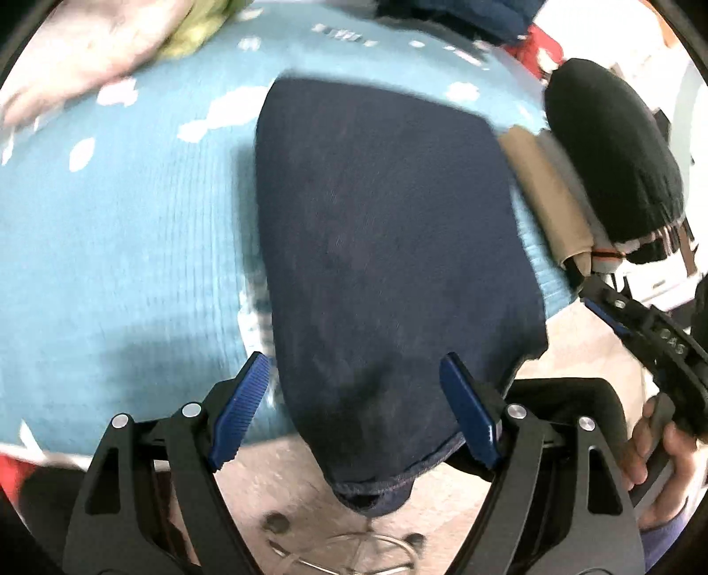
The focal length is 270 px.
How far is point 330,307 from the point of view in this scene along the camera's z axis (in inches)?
6.17

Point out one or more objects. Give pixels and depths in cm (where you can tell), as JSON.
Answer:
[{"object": "teal quilted bedspread", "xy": [133, 230], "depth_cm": 18.7}, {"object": "folded dark-blue garment", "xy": [390, 248], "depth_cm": 17.8}, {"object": "black garment", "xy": [615, 151]}]

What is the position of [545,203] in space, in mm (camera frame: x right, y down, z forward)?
(302, -129, 338)

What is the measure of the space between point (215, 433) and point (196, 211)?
0.704 feet

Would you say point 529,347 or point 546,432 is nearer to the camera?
point 546,432

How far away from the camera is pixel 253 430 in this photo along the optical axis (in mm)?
170

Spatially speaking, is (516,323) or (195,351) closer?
(195,351)

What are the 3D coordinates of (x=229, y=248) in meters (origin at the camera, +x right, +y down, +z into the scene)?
(-0.105, -0.031, 0.212)

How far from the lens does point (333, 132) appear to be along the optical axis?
0.177 meters

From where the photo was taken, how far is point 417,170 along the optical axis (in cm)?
19.8

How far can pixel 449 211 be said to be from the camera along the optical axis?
0.207 metres

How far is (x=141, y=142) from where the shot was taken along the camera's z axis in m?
0.219

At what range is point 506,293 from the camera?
224 millimetres

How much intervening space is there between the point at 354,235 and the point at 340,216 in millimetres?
15

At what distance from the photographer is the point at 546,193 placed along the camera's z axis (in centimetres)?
33.6

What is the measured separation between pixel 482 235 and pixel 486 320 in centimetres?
7.6

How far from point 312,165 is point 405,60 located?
559 mm

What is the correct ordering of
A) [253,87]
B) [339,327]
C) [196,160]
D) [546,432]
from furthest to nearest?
1. [253,87]
2. [196,160]
3. [339,327]
4. [546,432]
